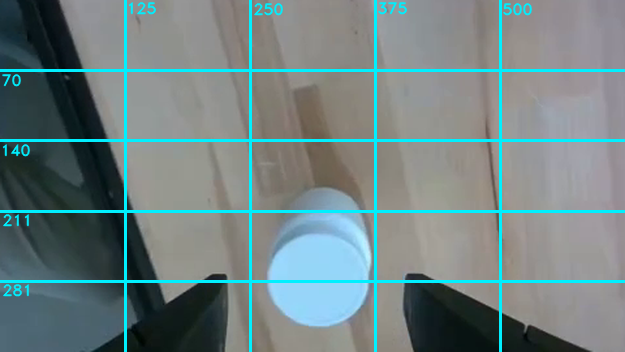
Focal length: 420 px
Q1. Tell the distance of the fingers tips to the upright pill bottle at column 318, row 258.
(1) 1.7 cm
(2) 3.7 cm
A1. 2

